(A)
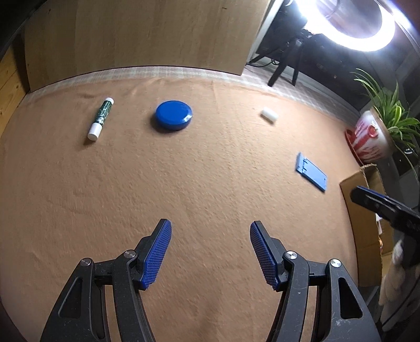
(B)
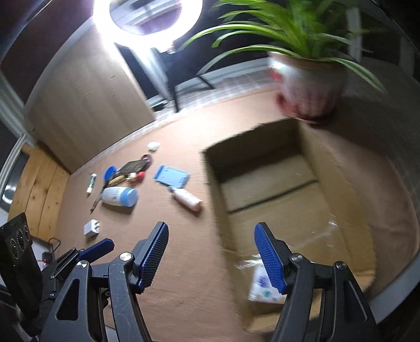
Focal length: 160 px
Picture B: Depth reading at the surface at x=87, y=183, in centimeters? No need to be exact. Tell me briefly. That's 47 centimeters.
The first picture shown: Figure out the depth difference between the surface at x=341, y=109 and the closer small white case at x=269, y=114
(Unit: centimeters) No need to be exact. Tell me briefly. The surface at x=341, y=109 sits 24 centimeters further back.
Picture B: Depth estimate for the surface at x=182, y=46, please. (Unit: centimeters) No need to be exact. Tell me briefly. That's 31 centimeters.
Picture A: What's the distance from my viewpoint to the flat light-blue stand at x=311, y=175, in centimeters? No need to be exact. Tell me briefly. Around 23 centimeters.
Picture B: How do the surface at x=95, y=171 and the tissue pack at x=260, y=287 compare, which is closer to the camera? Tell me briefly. It's the tissue pack at x=260, y=287.
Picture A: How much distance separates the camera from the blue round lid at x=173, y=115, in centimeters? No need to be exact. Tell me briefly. Approximately 19 centimeters.
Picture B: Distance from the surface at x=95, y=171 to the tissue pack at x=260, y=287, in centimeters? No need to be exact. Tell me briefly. ~61 centimeters
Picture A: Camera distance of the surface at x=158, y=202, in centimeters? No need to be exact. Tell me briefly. It's 16 centimeters away.
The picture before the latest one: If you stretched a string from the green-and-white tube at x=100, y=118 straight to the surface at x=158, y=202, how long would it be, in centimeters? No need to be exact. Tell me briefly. Roughly 14 centimeters in a straight line.
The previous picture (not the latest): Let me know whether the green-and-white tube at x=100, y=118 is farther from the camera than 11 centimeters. Yes.
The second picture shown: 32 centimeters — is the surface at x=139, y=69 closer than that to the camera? No.
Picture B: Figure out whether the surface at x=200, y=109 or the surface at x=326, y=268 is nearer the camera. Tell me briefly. The surface at x=326, y=268 is closer.
